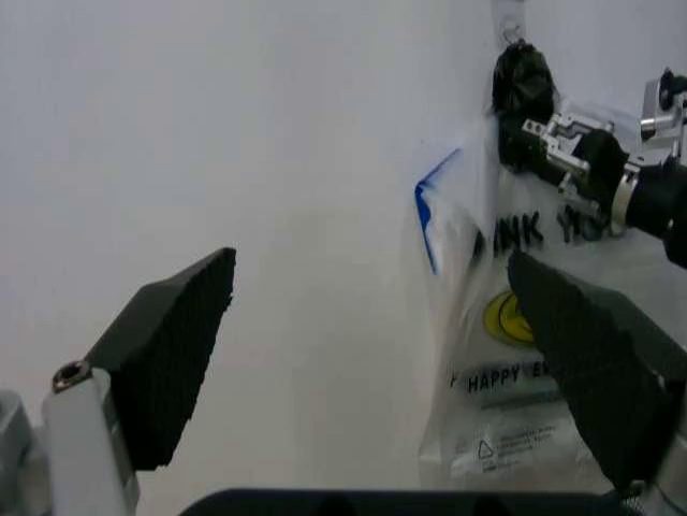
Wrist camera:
pixel [398, 395] further from lens than pixel [448, 234]
Answer yes or no.
Yes
depth from camera for pixel [514, 114]
Use cm. Answer in a sentence.
I'd say 42.5 cm.
Measure pixel [398, 395] to pixel [546, 215], straight line. Use cm. Answer in a sentence.
My estimate is 25.9 cm.
Check whether the distance from the camera to pixel [108, 60] is below 80 cm. Answer yes or no.
Yes
distance camera pixel [382, 202]
Use cm. Tell me briefly.
About 45.4 cm.
From this vantage point, how far off is pixel [546, 215], in cm? Tell me briefly.
Depth: 44.1 cm.
How far into the scene is pixel [620, 129], counting from the camera, in cm? Tell me briefly.
Looks like 42.6 cm.
